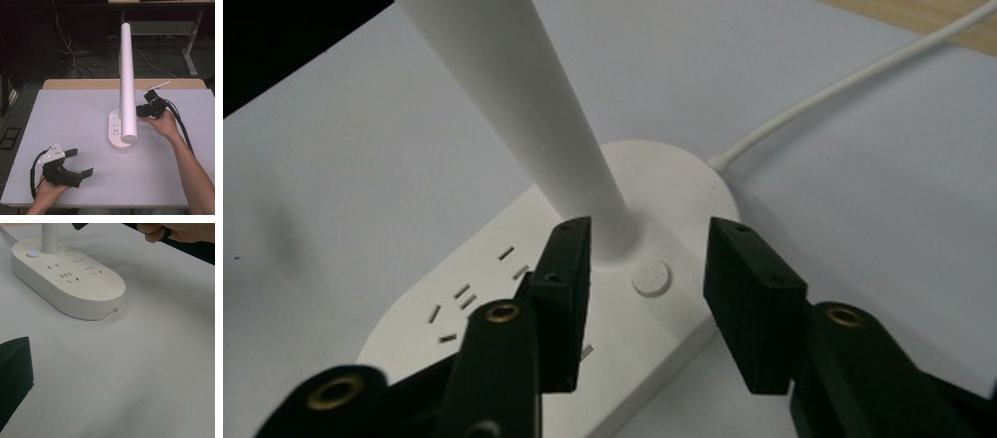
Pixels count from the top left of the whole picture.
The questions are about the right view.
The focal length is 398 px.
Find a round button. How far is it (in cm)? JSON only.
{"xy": [649, 276], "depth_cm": 14.4}
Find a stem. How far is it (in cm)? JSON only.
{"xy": [515, 101], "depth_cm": 8.6}
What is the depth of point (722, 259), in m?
0.090
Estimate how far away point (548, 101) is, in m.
0.090
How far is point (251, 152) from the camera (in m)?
0.326
